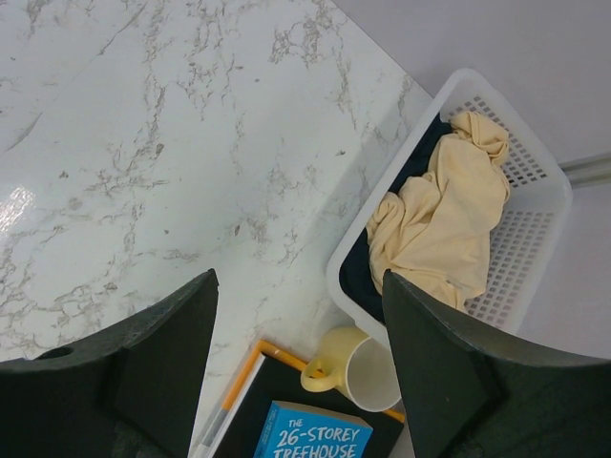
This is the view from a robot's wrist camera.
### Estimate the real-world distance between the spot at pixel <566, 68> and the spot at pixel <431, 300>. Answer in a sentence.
The vector from the spot at pixel <566, 68> to the spot at pixel <431, 300> has a length of 453 mm.

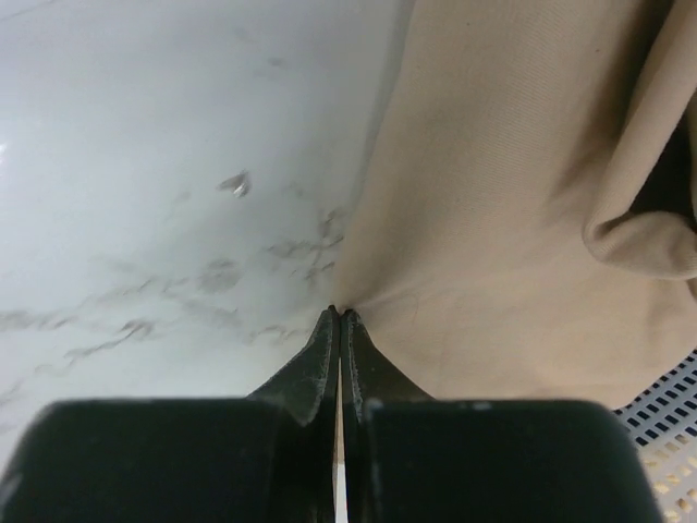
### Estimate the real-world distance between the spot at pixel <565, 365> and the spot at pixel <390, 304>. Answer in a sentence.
The vector from the spot at pixel <565, 365> to the spot at pixel <390, 304> has a length of 115 mm.

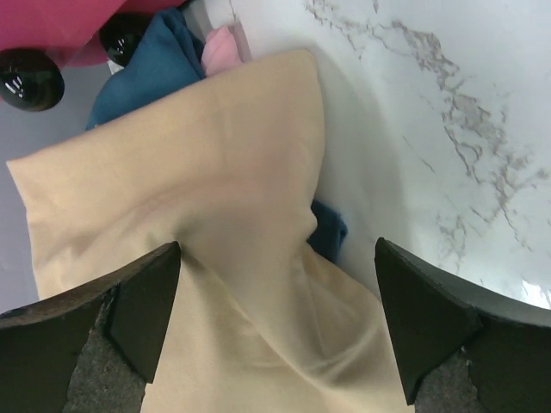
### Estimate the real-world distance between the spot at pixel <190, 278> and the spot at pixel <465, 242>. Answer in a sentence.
The vector from the spot at pixel <190, 278> to the spot at pixel <465, 242> has a length of 124 mm.

